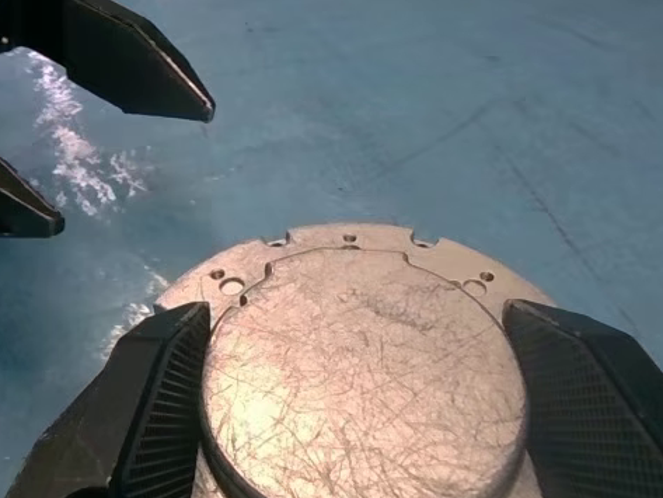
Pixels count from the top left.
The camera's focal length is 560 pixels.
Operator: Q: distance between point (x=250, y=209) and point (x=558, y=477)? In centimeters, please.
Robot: 13.0 cm
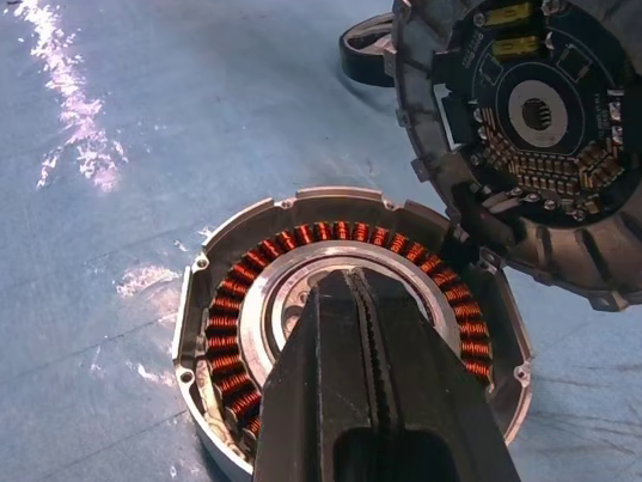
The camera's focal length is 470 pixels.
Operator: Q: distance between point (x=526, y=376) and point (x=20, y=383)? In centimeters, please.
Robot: 14.4 cm
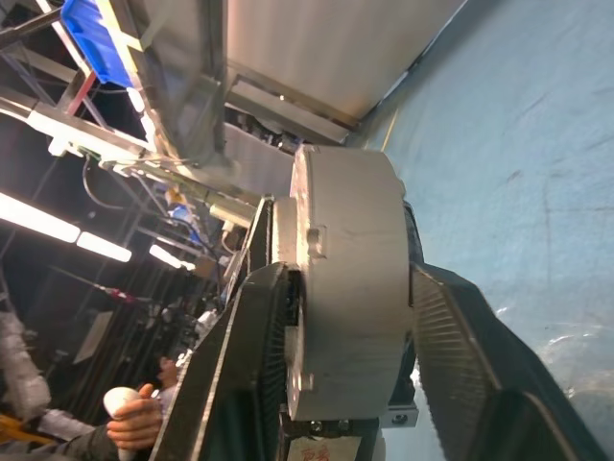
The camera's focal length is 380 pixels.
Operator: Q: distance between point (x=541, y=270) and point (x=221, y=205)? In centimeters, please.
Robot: 70.3 cm
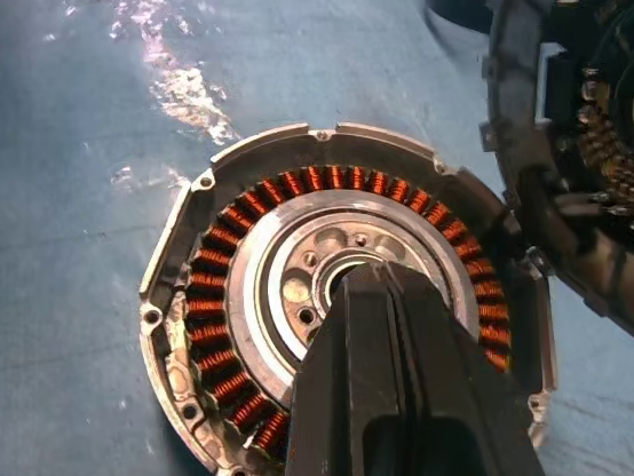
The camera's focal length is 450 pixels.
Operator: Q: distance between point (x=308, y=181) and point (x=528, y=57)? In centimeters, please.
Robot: 5.9 cm
